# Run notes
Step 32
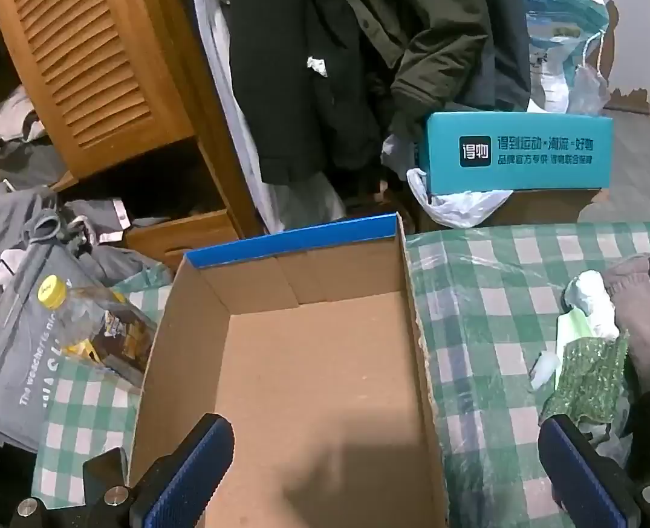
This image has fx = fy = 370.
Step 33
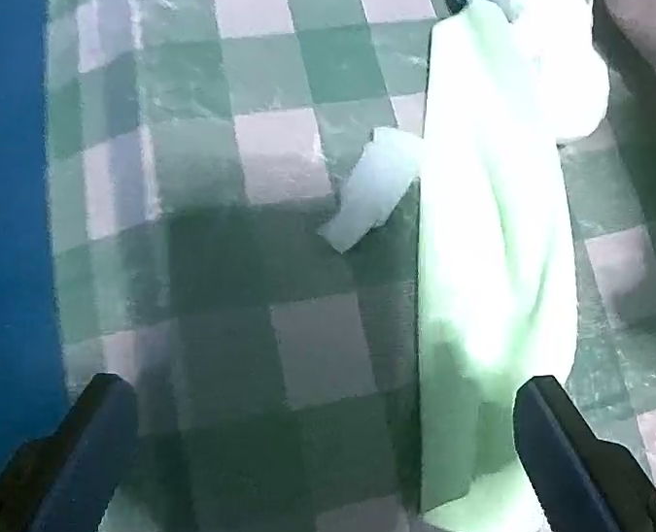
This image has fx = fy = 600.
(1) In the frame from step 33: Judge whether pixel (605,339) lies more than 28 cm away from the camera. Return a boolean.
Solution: False
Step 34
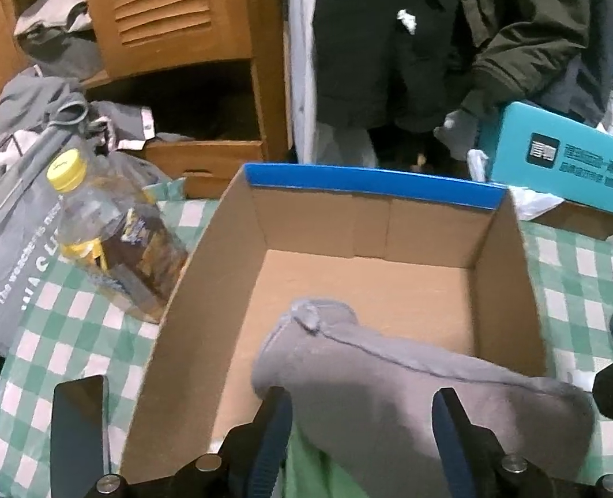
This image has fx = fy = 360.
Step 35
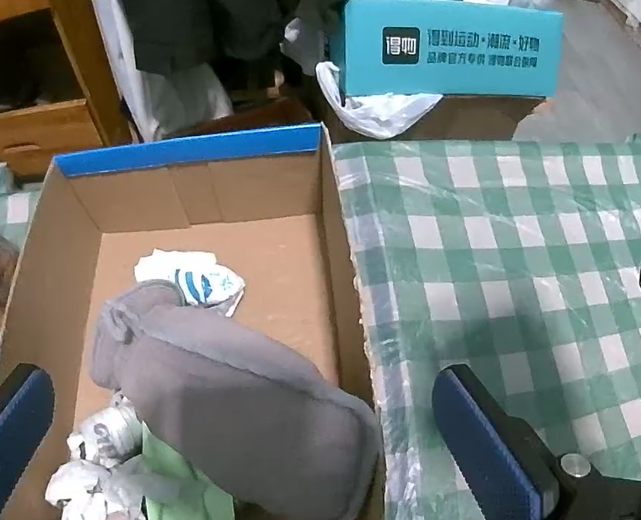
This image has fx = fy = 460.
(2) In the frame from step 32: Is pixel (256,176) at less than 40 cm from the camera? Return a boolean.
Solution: False
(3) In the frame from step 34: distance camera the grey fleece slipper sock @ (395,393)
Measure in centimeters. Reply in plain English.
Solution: Approximately 17.0 cm.
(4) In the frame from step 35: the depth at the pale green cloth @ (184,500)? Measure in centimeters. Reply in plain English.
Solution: Around 26.8 cm.
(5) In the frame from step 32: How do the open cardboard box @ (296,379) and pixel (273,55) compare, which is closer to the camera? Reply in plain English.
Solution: Going with the open cardboard box @ (296,379).
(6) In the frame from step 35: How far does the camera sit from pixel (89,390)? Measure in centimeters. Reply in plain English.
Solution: Close to 33.2 cm.
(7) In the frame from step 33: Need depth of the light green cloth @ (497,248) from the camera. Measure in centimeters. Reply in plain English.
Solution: I'd say 19.7 cm.
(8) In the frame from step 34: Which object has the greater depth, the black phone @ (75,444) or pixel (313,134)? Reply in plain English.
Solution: Pixel (313,134).
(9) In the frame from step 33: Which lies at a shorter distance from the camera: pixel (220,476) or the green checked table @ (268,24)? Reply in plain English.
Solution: Pixel (220,476), it seems.
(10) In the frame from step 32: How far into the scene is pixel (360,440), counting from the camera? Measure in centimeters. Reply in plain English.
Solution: 30.5 cm from the camera.
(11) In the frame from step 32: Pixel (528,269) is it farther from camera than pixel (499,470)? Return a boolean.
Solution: True
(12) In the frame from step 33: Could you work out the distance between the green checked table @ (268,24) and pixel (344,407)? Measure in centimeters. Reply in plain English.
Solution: Close to 14.5 cm.
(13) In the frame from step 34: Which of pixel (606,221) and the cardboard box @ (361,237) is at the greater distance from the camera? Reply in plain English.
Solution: I'd go with pixel (606,221).
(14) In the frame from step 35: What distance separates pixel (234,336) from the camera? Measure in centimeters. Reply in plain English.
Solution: About 27.6 cm.
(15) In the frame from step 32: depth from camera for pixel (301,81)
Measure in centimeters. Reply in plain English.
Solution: The camera is 55.0 cm from pixel (301,81).
